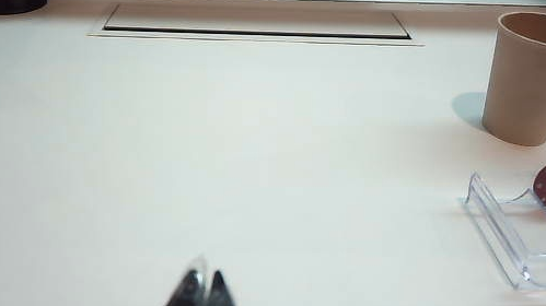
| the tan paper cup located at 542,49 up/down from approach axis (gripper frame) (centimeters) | 7 down |
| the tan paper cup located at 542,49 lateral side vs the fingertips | right |
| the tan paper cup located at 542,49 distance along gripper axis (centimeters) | 27 |
